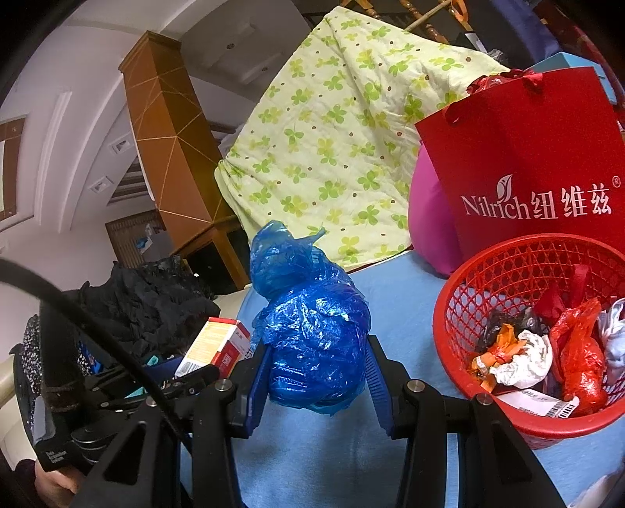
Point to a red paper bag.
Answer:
(524,156)

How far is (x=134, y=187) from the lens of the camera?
336.7 cm

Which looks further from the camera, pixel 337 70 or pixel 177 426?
pixel 337 70

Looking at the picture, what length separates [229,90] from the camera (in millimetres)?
2509

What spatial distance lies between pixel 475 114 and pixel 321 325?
12.18 inches

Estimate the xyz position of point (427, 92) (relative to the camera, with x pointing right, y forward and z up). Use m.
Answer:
(0.343, 0.518, 0.567)

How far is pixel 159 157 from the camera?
1.111 meters

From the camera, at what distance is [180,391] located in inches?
5.53

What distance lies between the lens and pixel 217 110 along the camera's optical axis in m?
2.807

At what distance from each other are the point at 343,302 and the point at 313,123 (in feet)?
4.005

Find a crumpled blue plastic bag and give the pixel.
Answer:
(313, 332)

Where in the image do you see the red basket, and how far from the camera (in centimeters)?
[461, 309], 22.2 centimeters

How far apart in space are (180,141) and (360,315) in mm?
1478

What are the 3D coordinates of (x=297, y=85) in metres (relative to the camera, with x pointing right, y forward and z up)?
(-0.106, 0.999, 1.034)

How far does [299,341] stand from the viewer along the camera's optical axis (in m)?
0.103

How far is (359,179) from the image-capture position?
3.494 ft

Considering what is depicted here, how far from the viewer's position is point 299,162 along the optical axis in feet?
3.717

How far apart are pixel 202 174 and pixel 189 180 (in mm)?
103

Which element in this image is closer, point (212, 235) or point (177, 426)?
point (177, 426)

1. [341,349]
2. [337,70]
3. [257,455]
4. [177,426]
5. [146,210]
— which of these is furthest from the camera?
[146,210]
